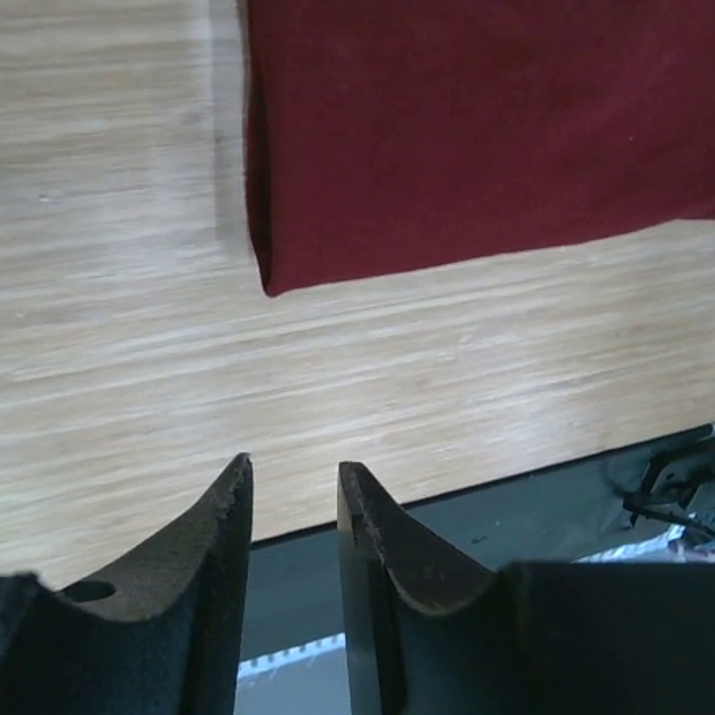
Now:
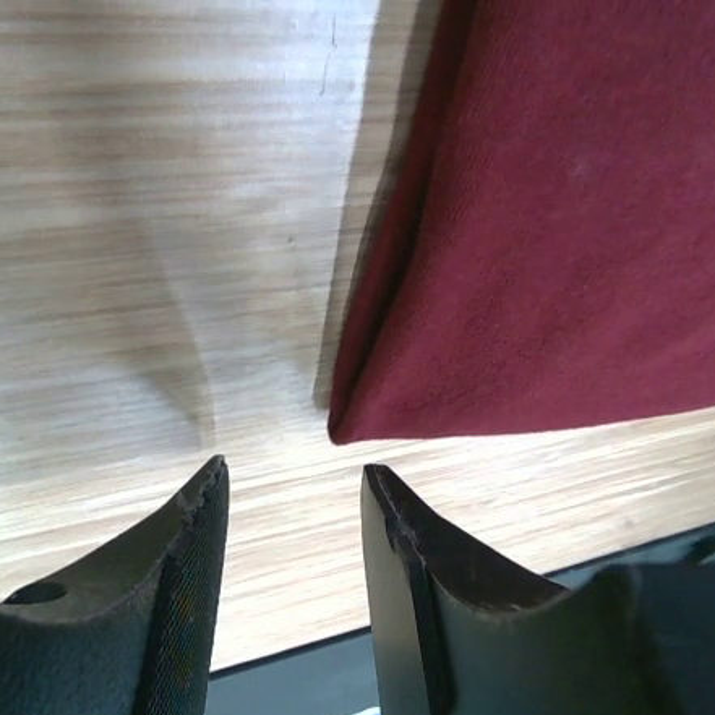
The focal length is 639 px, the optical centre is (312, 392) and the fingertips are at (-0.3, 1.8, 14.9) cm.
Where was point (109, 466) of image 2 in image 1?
[125, 314]
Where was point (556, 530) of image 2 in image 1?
[501, 424]
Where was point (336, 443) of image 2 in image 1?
[273, 297]
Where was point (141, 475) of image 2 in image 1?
[148, 324]
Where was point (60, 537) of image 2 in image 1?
[97, 377]
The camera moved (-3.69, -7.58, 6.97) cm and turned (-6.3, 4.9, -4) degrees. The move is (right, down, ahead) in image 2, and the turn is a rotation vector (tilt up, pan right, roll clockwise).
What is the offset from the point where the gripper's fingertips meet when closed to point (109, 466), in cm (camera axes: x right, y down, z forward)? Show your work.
In image 1: (125, 314)
Lens distortion: small
Corrected for the turn = (125, 314) rotated by (6.3, -4.9, 4) degrees = (68, 222)
Shift in y = 222 - 466 = -244 px
Pixels from centre = 222 - 392 = -170 px
Depth = (focal length × move down - pixels from centre × move ahead) / shift = (639 × (-7.58) - (-170) × 6.97) / (-244) = (-4843.62 - (-1184.9)) / (-244) = -3658.72 / (-244) = 15.0 cm
Right of the camera = (x - centre x) × depth / focal length = (109 - 312) × 15.0 / 639 = -4.8 cm
Down from the camera = (y - centre y) × depth / focal length = (466 - 392) × 15.0 / 639 = 1.7 cm
Offset = (right, down, depth) - fingertips = (-4.8, 1.7, 15.0) - (-0.3, 1.8, 14.9) = (-4.5, -0.1, 0.1) cm
Between the fingers? maybe
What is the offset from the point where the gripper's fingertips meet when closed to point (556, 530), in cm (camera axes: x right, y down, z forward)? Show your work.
In image 1: (501, 424)
Lens distortion: small
Corrected for the turn = (501, 424) rotated by (6.3, -4.9, 4) degrees = (443, 365)
Shift in y = 365 - 530 = -165 px
Pixels from centre = 365 - 392 = -27 px
Depth = (focal length × move down - pixels from centre × move ahead) / shift = (639 × (-7.58) - (-27) × 6.97) / (-165) = (-4843.62 - (-188.19)) / (-165) = -4655.43 / (-165) = 28.2 cm
Right of the camera = (x - centre x) × depth / focal length = (556 - 312) × 28.2 / 639 = 10.8 cm
Down from the camera = (y - centre y) × depth / focal length = (530 - 392) × 28.2 / 639 = 6.1 cm
Offset = (right, down, depth) - fingertips = (10.8, 6.1, 28.2) - (-0.3, 1.8, 14.9) = (11.1, 4.3, 13.3) cm
Between the fingers? no
